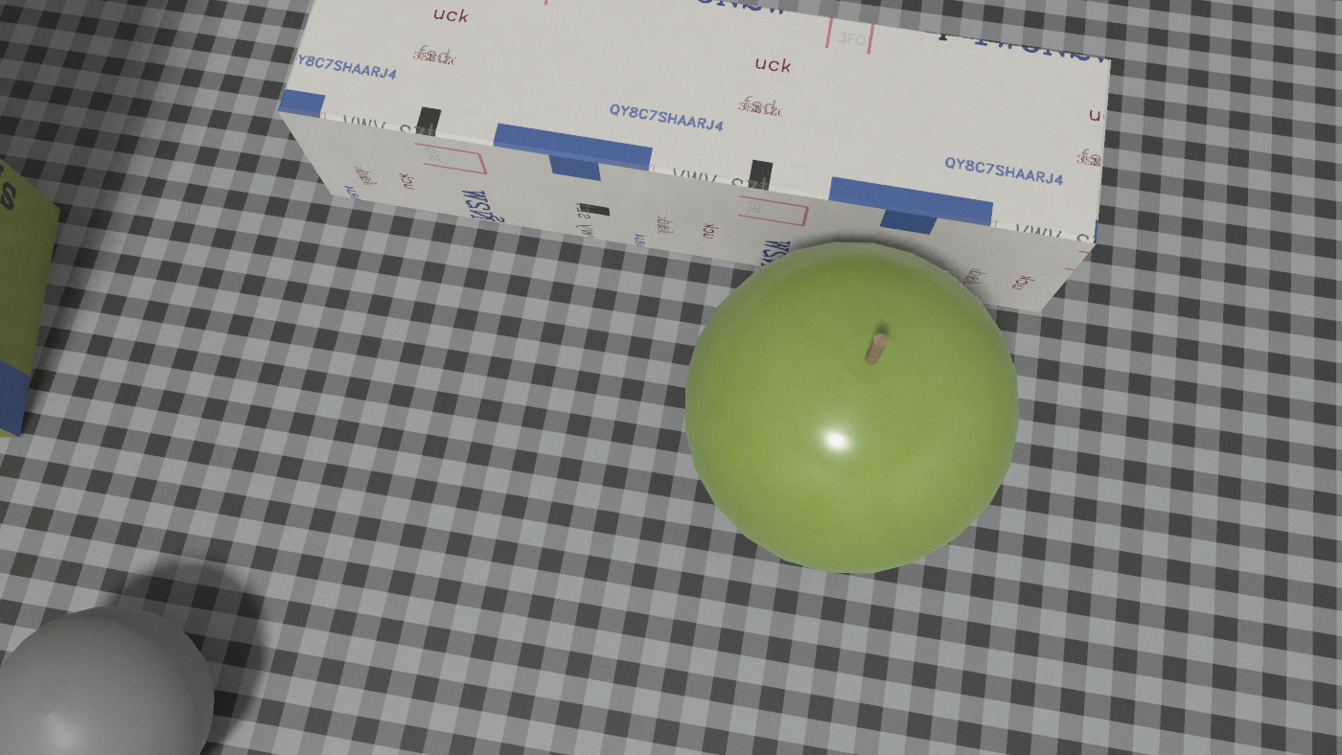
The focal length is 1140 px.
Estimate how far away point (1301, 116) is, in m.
0.299
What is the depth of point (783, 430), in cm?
21.4
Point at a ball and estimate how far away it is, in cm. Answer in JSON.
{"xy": [105, 688], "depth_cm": 21.9}
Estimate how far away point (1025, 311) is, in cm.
28.4
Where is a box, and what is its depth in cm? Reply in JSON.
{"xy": [711, 130], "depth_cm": 25.2}
